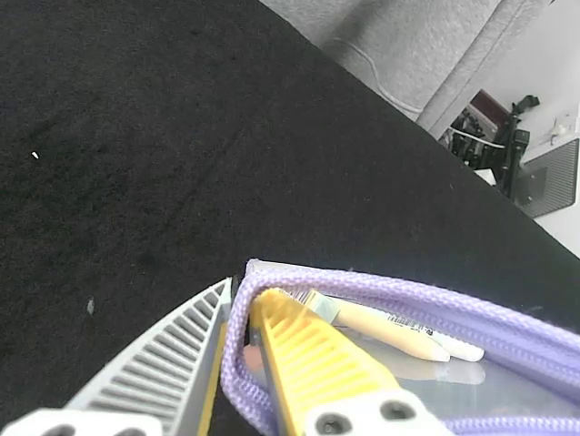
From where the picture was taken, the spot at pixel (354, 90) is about 0.393 m away.
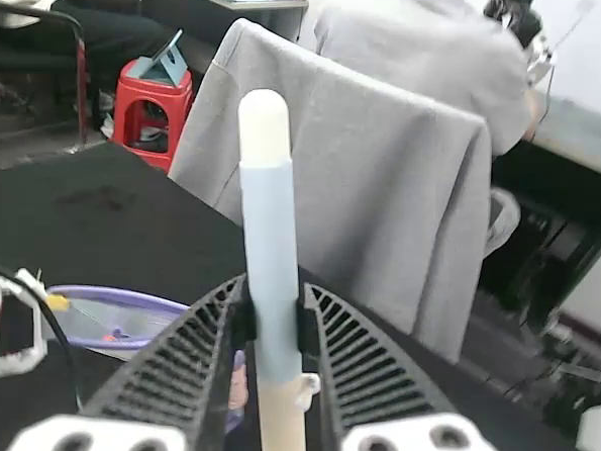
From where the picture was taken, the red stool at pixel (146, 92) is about 1.849 m away.
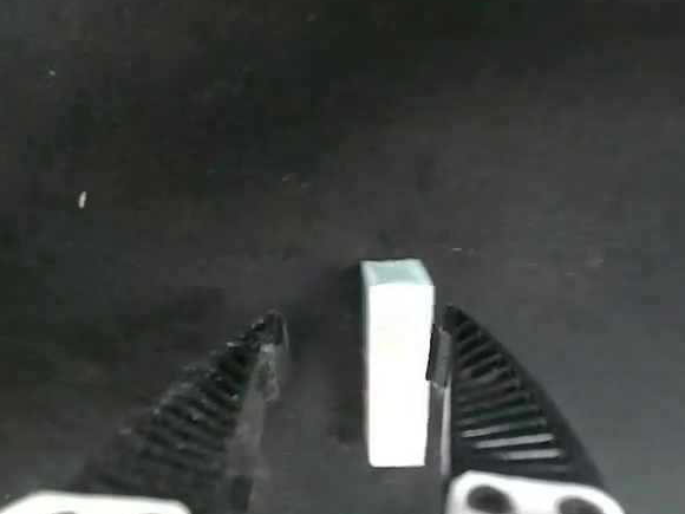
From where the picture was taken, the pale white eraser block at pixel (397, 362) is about 0.145 m away.
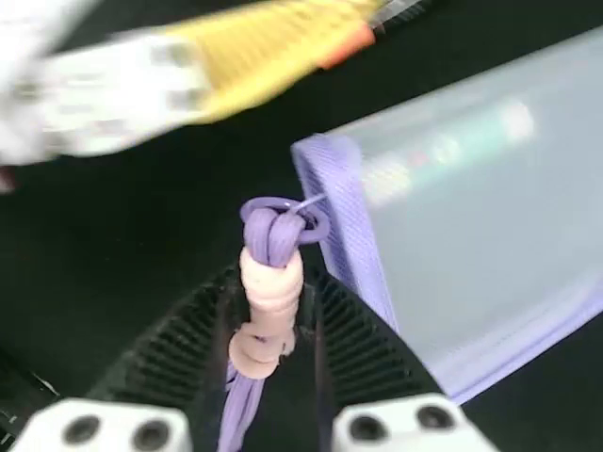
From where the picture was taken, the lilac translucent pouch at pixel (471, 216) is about 0.225 m away.
